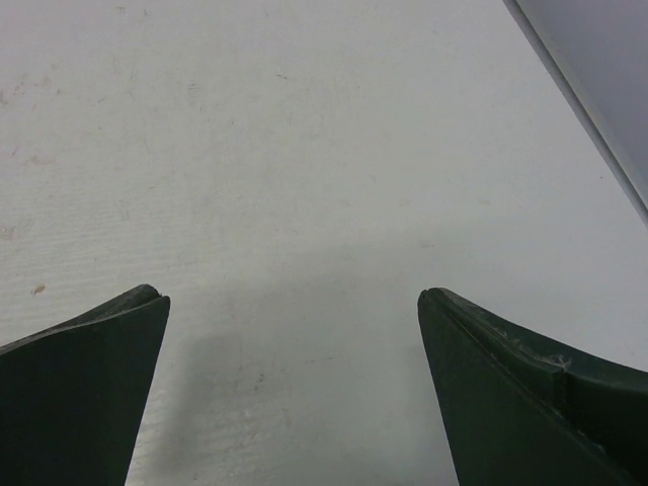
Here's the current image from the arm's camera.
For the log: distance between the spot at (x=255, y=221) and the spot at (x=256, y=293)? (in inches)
Somewhere around 1.5 in.
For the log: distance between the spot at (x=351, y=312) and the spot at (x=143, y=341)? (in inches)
Somewhere around 3.9 in.
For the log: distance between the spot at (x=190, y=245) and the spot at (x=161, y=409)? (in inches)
Somewhere around 2.9 in.
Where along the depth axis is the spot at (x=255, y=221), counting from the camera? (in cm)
Depth: 21.9 cm.
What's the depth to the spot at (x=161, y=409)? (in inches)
Depth: 6.8 in.
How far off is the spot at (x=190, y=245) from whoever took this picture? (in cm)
Around 20.8 cm.
